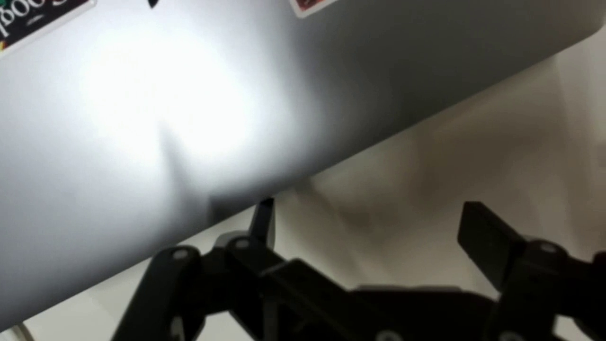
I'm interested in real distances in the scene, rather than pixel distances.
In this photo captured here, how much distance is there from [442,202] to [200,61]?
6.71 inches

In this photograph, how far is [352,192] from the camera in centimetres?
21.8

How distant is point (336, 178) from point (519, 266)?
0.124 meters

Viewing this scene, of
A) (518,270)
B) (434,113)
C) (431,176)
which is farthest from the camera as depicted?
(431,176)

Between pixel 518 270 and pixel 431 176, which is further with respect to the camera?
pixel 431 176

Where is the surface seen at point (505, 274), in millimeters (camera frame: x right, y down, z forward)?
(73, 38, 127)

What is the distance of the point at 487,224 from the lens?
13.7cm

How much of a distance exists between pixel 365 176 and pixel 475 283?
12.9 cm

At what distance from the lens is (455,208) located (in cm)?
23.1

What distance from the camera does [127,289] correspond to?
0.222m

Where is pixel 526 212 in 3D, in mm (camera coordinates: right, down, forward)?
(153, 28, 240)

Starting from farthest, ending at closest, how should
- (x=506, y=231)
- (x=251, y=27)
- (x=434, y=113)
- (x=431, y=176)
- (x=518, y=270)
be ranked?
(x=431, y=176)
(x=434, y=113)
(x=251, y=27)
(x=506, y=231)
(x=518, y=270)

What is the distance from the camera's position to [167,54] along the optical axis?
16.7cm

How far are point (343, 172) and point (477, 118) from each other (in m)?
0.087

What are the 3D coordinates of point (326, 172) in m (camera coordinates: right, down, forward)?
(0.013, 0.000, 0.210)

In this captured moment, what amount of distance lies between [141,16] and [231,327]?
20.3cm

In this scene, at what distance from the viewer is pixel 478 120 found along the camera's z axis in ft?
0.683

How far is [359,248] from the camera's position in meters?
0.235

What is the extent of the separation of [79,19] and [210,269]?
132 millimetres

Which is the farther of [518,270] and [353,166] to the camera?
[353,166]

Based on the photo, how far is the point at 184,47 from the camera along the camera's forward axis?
0.549ft

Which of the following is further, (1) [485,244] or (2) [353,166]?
(2) [353,166]

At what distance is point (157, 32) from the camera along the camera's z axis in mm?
163
